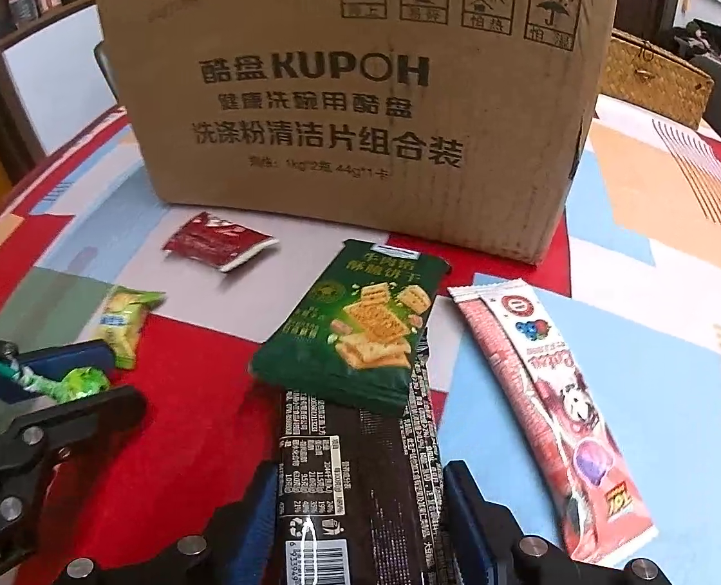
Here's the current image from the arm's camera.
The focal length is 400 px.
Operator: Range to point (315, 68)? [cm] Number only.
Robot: 14.1
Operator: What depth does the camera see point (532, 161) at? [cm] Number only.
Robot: 14.0
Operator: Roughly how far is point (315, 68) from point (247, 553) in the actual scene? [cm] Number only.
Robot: 16.4
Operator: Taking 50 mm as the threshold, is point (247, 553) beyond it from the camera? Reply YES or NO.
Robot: YES
